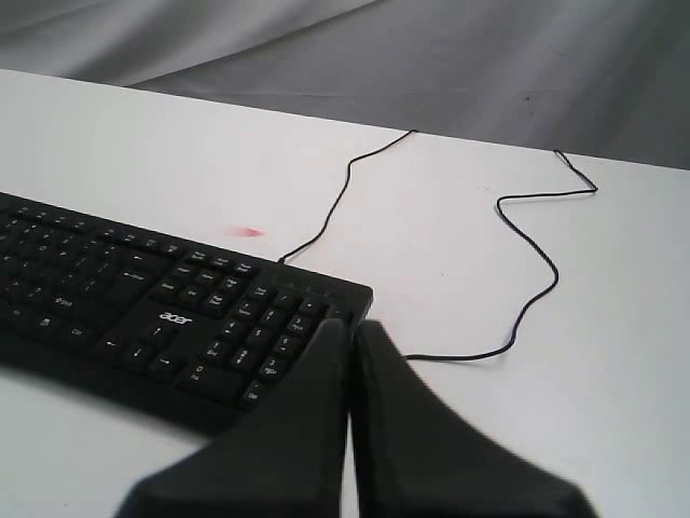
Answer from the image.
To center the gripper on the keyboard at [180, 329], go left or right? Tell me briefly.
Should be left.
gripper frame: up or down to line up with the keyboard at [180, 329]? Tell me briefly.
It's down.
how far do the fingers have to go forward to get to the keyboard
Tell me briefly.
About 19.8 centimetres along the axis.
